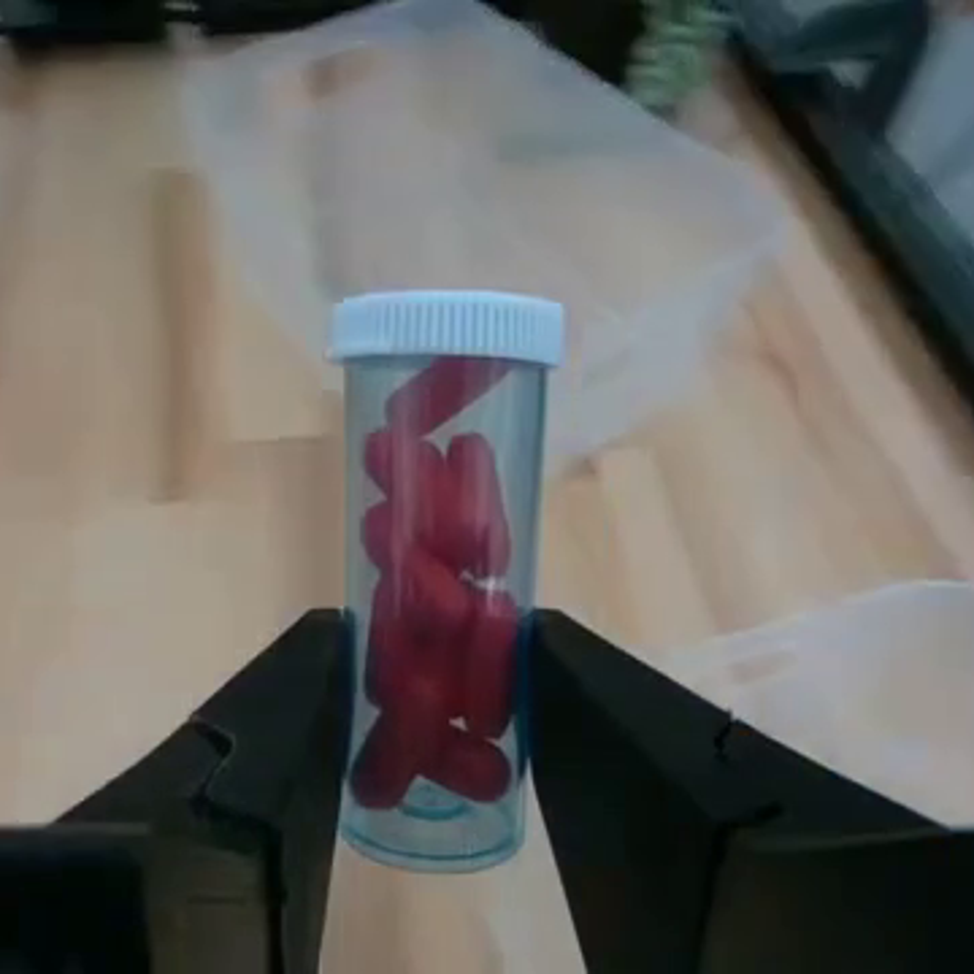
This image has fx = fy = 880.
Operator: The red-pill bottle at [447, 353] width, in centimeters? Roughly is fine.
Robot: approx. 2 cm
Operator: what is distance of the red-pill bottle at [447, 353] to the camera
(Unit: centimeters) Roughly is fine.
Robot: approx. 9 cm
